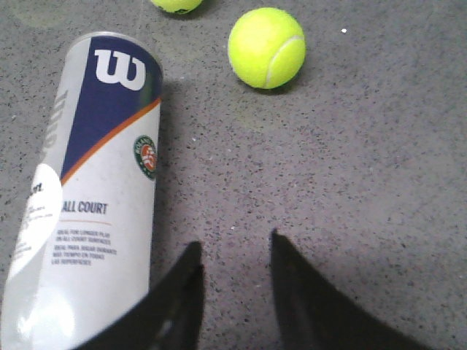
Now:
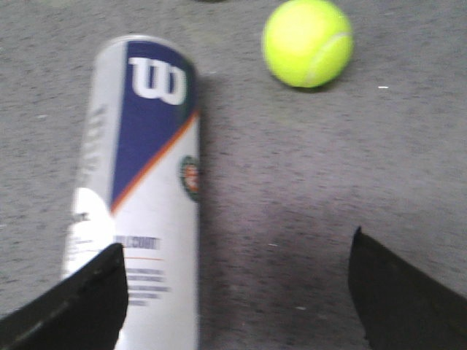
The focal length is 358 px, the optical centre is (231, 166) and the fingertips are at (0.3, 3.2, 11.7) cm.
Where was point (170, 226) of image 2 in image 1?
[120, 194]
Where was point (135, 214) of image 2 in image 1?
[85, 182]
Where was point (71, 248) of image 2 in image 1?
[26, 217]
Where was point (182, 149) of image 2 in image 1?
[141, 130]
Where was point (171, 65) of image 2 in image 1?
[135, 57]
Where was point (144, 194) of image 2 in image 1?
[95, 165]
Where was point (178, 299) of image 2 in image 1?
[124, 262]
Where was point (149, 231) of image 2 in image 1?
[99, 197]
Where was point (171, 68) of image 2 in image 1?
[135, 59]
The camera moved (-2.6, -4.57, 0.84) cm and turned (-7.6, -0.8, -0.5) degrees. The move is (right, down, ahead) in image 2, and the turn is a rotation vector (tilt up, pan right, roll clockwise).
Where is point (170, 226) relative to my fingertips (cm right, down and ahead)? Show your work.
In image 1: (120, 194)
Lens distortion: small
With the camera's turn undone = (120, 194) rotated by (7.6, 0.8, 0.5) degrees = (126, 145)
Disparity in y = 145 - 226 = -81 px
Pixels from centre = 145 - 166 = -21 px
Depth = (focal length · move down - pixels from centre · move ahead) / disparity = (358 · (-4.57) - (-21) · 0.84) / (-81) = (-1636.06 - (-17.64)) / (-81) = -1618.42 / (-81) = 20.0 cm
Right of the camera = (x - centre x) · depth / focal length = (170 - 231) · 20.0 / 358 = -3.4 cm
Down from the camera = (y - centre y) · depth / focal length = (226 - 166) · 20.0 / 358 = 3.4 cm
From the fingertips = (right, down, depth) - fingertips = (-3.4, 3.4, 20.0) - (0.3, 3.2, 11.7) = (-3.7, 0.2, 8.3) cm
Between the fingers? no
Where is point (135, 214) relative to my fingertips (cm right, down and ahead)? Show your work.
In image 1: (85, 182)
Lens distortion: small
With the camera's turn undone = (85, 182) rotated by (7.6, 0.8, 0.5) degrees = (90, 133)
Disparity in y = 133 - 214 = -81 px
Pixels from centre = 133 - 166 = -33 px
Depth = (focal length · move down - pixels from centre · move ahead) / disparity = (358 · (-4.57) - (-33) · 0.84) / (-81) = (-1636.06 - (-27.72)) / (-81) = -1608.34 / (-81) = 19.9 cm
Right of the camera = (x - centre x) · depth / focal length = (135 - 231) · 19.9 / 358 = -5.3 cm
Down from the camera = (y - centre y) · depth / focal length = (214 - 166) · 19.9 / 358 = 2.7 cm
From the fingertips = (right, down, depth) - fingertips = (-5.3, 2.7, 19.9) - (0.3, 3.2, 11.7) = (-5.6, -0.5, 8.2) cm
Between the fingers? no
